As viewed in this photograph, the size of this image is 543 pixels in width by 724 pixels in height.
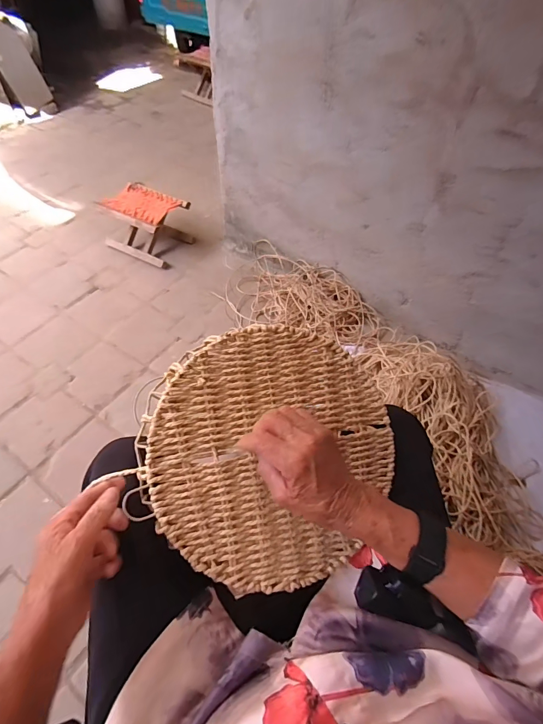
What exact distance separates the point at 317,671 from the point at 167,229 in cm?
157.3

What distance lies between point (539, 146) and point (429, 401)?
0.643m

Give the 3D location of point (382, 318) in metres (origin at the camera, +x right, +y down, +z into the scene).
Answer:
(0.413, -0.162, 1.353)

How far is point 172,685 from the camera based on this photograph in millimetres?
328

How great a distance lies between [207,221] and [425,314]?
1063 mm

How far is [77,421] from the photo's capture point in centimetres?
104.6

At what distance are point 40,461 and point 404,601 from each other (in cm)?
98.4

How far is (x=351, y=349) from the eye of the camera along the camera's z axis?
1.219m

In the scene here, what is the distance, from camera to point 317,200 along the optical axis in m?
1.164

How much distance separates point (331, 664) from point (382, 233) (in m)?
1.104

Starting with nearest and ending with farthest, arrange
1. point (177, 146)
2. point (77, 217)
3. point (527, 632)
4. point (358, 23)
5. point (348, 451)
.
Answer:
point (527, 632) → point (348, 451) → point (358, 23) → point (77, 217) → point (177, 146)

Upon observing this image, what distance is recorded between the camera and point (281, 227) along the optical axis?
132.5cm

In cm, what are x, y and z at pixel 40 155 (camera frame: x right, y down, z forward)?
(-130.6, -116.7, 205.0)

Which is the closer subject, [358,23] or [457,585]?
[457,585]

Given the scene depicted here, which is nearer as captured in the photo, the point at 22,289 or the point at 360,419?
the point at 360,419

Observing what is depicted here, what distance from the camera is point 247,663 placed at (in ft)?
1.101

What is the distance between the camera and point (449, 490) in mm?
869

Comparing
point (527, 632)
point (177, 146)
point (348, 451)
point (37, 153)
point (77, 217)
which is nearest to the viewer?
point (527, 632)

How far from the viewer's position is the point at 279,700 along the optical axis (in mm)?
261

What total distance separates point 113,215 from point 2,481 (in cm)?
96.8

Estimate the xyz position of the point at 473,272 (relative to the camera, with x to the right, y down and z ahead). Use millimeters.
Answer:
(586, -259, 1051)

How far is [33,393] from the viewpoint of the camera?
108.4 centimetres

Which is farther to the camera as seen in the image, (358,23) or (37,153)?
(37,153)
